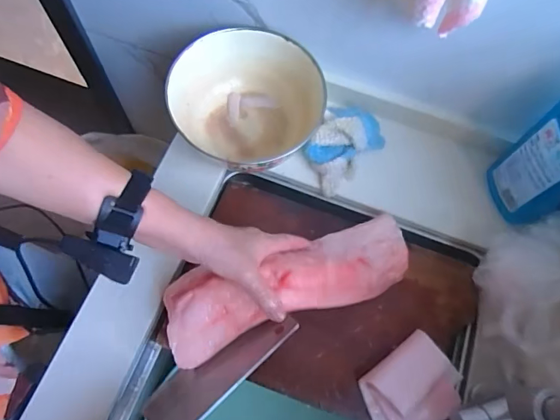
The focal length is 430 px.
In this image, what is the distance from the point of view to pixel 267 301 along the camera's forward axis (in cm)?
43.1

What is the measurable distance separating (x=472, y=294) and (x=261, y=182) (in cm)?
32.6

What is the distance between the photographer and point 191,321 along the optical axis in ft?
1.526

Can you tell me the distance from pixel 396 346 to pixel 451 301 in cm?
10.4

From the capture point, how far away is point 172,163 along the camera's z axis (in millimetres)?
597

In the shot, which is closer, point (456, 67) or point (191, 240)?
point (191, 240)

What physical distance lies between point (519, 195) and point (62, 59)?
1.866 metres

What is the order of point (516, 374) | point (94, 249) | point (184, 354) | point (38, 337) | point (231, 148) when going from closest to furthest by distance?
point (94, 249) → point (184, 354) → point (516, 374) → point (231, 148) → point (38, 337)

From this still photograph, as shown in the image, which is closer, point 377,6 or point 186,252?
point 186,252

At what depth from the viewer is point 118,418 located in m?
0.517

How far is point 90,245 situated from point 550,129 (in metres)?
0.505

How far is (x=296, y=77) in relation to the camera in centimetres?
60.6

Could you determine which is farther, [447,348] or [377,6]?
[447,348]

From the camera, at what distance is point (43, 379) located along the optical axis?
0.487 m

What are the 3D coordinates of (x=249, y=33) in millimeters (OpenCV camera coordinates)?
(-41, -236, 576)

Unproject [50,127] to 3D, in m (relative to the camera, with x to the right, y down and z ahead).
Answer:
(-0.196, -0.071, 0.369)

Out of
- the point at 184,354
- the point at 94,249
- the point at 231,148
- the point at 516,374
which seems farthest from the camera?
the point at 231,148

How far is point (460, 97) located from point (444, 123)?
5.0 cm

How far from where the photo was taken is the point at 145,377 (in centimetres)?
54.7

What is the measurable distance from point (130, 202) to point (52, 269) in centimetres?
46.1

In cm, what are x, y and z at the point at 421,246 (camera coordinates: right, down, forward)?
(19.7, 5.1, 60.1)

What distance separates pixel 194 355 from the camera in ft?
1.505

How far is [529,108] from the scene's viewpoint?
21.98 inches
